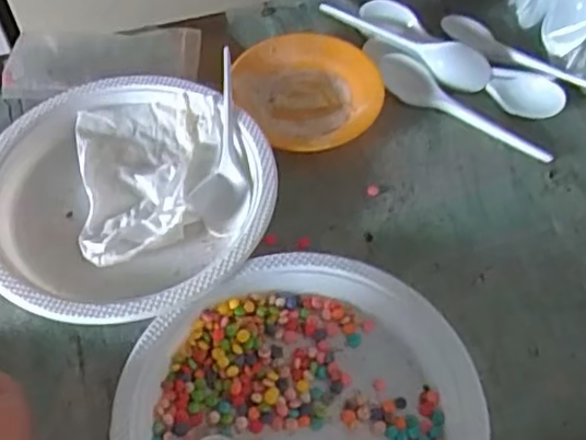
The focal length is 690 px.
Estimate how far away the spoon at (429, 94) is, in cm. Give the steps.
Edge pixels: (387, 53), (545, 163)
Physical size parallel to the image plane ≈ 15.3 cm
Size in pixels = √((545 - 387)² + (163 - 53)²) = 193 px
Distance from the camera = focal length × physical size / size in pixels = 690 × 15.3 / 193 = 54.7 cm
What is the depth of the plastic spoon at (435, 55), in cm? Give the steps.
Edge pixels: (321, 3), (485, 85)
Physical size parallel to the image plane ≈ 15.4 cm
Size in pixels = √((485 - 321)² + (85 - 3)²) = 183 px
Distance from the camera = focal length × physical size / size in pixels = 690 × 15.4 / 183 = 58.1 cm
